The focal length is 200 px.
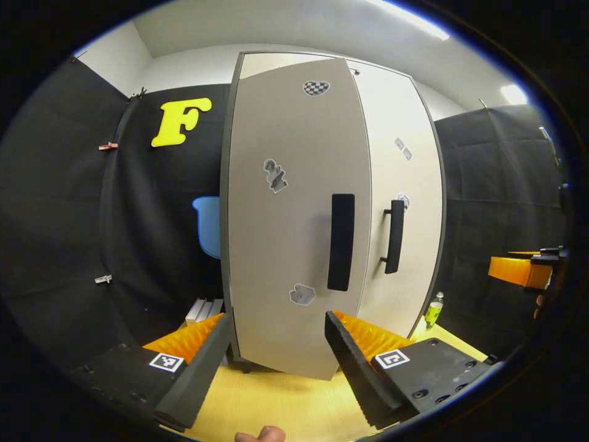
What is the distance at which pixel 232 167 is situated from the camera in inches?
13.62

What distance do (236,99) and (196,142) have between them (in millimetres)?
570

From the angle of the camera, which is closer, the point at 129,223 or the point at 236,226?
the point at 236,226

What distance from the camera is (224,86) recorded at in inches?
30.75

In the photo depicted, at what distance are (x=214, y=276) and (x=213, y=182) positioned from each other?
0.497 metres

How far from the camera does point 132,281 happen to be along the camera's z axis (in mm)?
666

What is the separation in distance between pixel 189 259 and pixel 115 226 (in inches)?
16.78

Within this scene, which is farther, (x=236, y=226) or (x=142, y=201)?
(x=142, y=201)

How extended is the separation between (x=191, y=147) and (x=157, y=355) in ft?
3.123

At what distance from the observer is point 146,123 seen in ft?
2.218

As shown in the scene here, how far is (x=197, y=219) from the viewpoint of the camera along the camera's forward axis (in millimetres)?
803

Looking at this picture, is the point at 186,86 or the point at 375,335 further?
the point at 186,86

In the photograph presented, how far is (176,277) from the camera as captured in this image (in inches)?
30.49

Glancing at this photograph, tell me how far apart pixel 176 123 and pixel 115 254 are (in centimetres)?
79.5

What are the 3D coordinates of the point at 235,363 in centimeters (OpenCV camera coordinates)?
(-18.6, 55.4, 47.6)

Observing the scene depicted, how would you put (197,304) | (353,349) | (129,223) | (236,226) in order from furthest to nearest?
1. (129,223)
2. (197,304)
3. (236,226)
4. (353,349)

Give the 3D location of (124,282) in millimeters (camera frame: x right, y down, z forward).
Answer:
(-817, 341, 635)

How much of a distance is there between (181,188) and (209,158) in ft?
0.655

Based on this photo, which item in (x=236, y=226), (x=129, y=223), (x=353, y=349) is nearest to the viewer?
(x=353, y=349)

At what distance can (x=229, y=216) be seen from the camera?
356 mm

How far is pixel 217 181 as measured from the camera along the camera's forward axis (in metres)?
0.813

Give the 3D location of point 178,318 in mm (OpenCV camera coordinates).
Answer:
(-590, 580, 772)

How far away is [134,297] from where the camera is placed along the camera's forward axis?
660 mm
